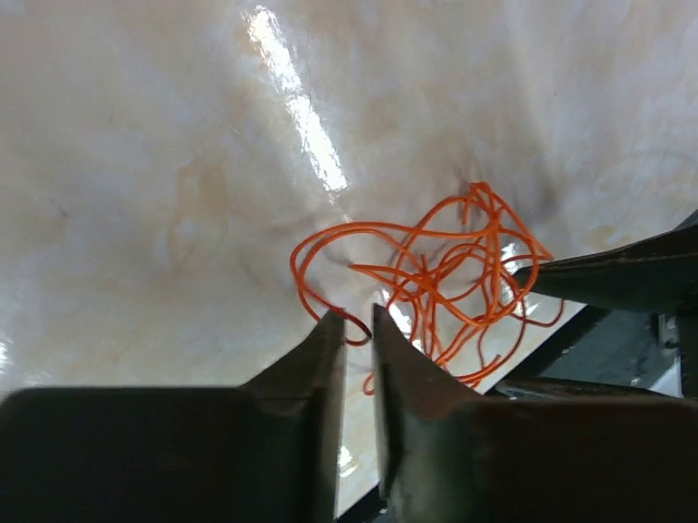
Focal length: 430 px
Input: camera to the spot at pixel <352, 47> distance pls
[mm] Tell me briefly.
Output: About 139 mm from the camera.
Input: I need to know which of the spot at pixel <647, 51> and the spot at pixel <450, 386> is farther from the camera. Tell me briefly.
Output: Farther: the spot at pixel <647, 51>
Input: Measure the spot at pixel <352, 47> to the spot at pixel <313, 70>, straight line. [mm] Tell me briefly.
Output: Straight line: 16 mm.
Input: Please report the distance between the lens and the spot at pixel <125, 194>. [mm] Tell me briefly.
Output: Maybe 122 mm.
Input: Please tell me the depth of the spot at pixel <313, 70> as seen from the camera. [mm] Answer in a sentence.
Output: The spot at pixel <313, 70> sits about 136 mm away.
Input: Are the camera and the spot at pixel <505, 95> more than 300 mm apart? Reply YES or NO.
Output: NO
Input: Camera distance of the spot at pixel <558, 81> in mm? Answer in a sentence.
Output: It's roughly 188 mm from the lens.
